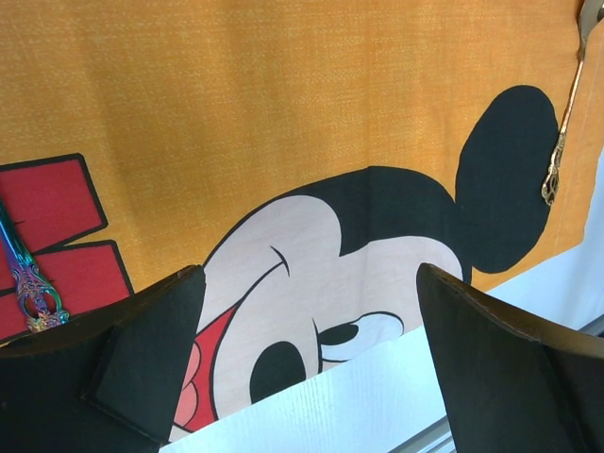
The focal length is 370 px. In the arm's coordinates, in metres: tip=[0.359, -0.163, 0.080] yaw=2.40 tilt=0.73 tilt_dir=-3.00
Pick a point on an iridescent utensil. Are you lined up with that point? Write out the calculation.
Iridescent utensil: pixel (24, 274)
Going straight down, the gripper lands at: (254, 230)
Offset right in the image ≈ -0.103 m
Offset up in the image ≈ -0.001 m
Image right, in the arm's axes = (cos(yaw), sin(yaw)) = (cos(2.40), sin(2.40)) = (-0.737, 0.675)
Image up, in the arm's axes = (-sin(yaw), cos(yaw)) = (-0.675, -0.737)
Move = offset right × image right + offset up × image up = -0.103 × (-0.737, 0.675) + (-0.001) × (-0.675, -0.737) = (0.077, -0.069) m
New position = tip + move = (0.359, -0.163) + (0.077, -0.069) = (0.436, -0.232) m
Distance to move = √(0.077² + (-0.069)²) = 0.103 m
Lined up (within 0.02 m)? 0.103 ≥ 0.02, so no
